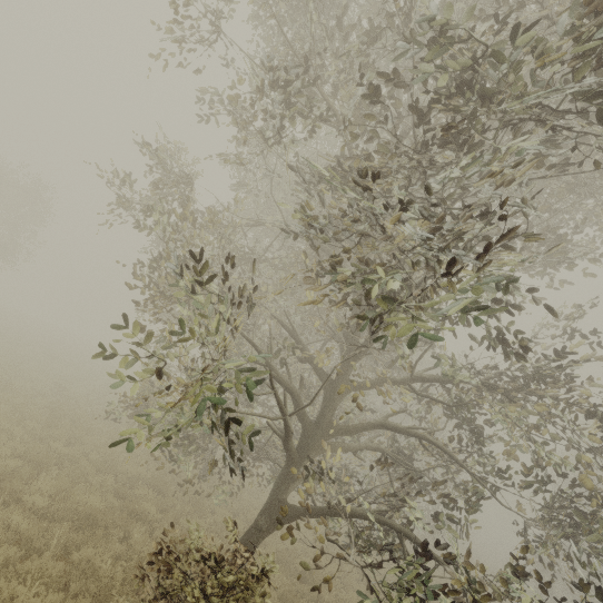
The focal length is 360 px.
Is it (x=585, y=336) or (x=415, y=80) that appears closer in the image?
(x=415, y=80)

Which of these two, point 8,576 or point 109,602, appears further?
point 109,602

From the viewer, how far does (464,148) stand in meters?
3.73

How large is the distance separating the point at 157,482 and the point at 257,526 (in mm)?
5737

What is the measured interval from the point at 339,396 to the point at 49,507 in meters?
7.06

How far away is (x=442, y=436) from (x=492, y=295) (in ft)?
61.2

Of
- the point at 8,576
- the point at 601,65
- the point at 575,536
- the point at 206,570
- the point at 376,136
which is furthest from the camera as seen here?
the point at 575,536

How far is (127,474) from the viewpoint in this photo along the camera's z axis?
37.5ft

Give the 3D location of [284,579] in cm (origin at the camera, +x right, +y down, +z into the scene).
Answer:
(-51, 785, 983)

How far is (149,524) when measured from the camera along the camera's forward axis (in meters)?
9.15

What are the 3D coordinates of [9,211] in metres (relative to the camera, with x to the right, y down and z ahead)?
(-21.65, -6.59, 25.30)

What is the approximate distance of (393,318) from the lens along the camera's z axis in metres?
2.65

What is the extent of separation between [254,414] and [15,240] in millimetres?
29498

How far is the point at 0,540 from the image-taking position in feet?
19.9

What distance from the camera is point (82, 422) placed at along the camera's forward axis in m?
13.6

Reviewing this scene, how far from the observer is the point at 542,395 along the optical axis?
7.01m

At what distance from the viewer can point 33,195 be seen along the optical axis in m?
26.1

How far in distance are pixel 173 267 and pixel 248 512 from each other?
525 inches

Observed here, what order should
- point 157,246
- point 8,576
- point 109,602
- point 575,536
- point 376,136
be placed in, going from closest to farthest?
point 376,136, point 8,576, point 109,602, point 575,536, point 157,246

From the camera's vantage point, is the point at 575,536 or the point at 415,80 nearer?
the point at 415,80

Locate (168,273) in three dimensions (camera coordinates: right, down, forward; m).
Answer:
(-3.10, -0.64, 8.10)

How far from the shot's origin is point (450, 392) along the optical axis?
26.8ft
